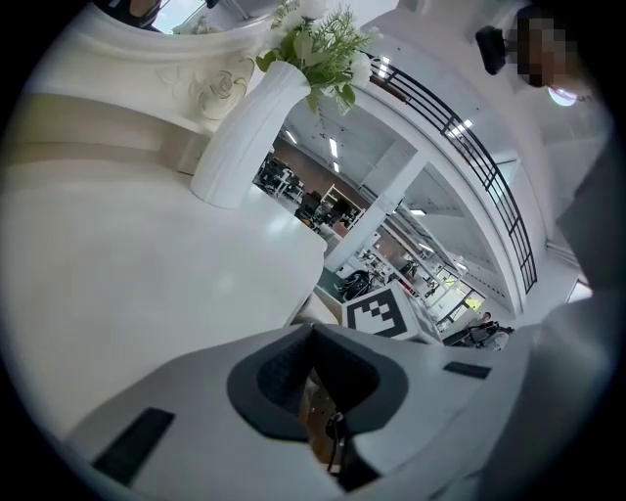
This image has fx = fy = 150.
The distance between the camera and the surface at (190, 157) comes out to 19.2 cm.
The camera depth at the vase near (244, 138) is 16.3 cm.
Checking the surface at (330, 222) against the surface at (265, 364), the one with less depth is the surface at (265, 364).
